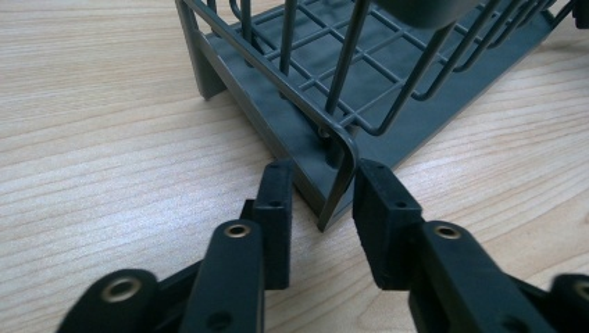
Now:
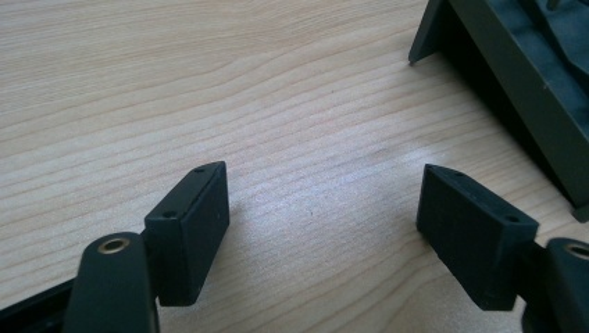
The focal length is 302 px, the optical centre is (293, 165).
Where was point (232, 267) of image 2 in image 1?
hidden
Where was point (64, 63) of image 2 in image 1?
[87, 72]
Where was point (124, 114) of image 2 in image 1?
[145, 124]
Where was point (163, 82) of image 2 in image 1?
[179, 97]
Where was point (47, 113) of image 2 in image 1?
[74, 118]
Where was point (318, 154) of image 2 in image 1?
hidden
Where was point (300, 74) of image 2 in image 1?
hidden
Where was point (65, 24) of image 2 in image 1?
[86, 35]
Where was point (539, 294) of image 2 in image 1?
on the gripper
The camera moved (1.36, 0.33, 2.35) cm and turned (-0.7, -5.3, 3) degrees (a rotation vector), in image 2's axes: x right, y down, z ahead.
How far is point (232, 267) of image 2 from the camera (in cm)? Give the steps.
Same point in image 1: hidden, so can't triangulate
Estimated depth ≈ 9.9 cm
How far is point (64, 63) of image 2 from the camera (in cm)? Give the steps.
Same point in image 1: (87, 72)
Lens distortion: small
With the camera's turn undone = (87, 72) rotated by (0.7, 5.3, -3) degrees = (121, 83)
Shift in x = 121 − 64 = 57 px
Pixels from centre = 121 − 293 = -172 px
Depth = (focal length × move right − pixels from centre × move ahead) ÷ shift = (302 × 1.36 − (-172) × 2.35) ÷ 57 = (410.72 − (-404.2)) ÷ 57 = 814.92 ÷ 57 = 14.3 cm
